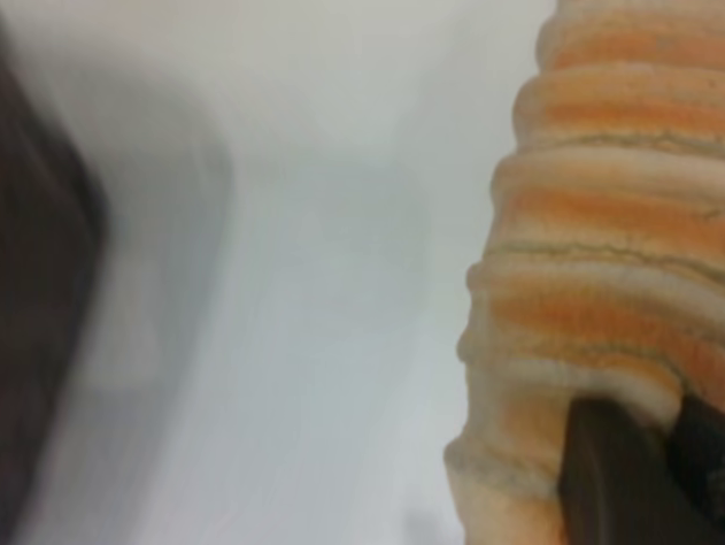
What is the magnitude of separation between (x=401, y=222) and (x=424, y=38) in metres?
0.059

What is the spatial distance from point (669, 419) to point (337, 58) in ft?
0.522

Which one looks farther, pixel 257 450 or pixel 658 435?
pixel 257 450

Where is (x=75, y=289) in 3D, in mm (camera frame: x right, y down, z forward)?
(-97, 6, 238)

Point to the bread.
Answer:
(592, 261)

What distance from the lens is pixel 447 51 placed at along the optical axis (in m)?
0.222

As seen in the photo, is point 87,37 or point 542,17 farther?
point 87,37

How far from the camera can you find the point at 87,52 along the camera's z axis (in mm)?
245

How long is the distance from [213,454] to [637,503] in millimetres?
165

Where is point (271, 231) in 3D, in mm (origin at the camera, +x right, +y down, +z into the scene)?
(-30, -14, 232)

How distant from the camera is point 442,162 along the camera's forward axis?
0.222 meters

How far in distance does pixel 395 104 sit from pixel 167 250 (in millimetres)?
91

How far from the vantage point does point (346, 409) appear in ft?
0.736

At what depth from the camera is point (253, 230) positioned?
0.233m

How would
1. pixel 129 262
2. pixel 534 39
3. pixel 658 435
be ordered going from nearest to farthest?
pixel 658 435 → pixel 534 39 → pixel 129 262

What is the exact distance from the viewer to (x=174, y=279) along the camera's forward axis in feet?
0.778

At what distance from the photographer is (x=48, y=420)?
237mm

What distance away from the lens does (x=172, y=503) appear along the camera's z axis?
23.1 centimetres
